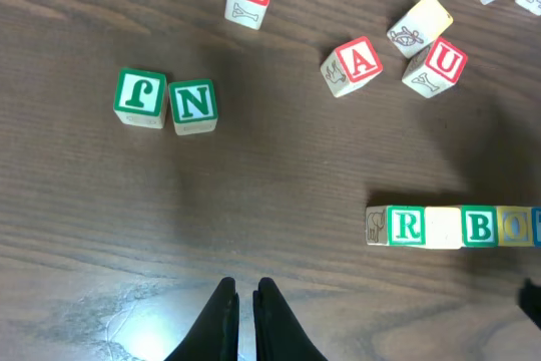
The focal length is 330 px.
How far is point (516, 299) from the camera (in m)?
0.270
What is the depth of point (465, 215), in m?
0.237
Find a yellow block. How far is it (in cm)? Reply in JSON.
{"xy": [514, 216], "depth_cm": 24.2}
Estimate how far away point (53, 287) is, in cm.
21.9
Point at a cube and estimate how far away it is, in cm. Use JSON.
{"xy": [195, 115], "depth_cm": 21.6}
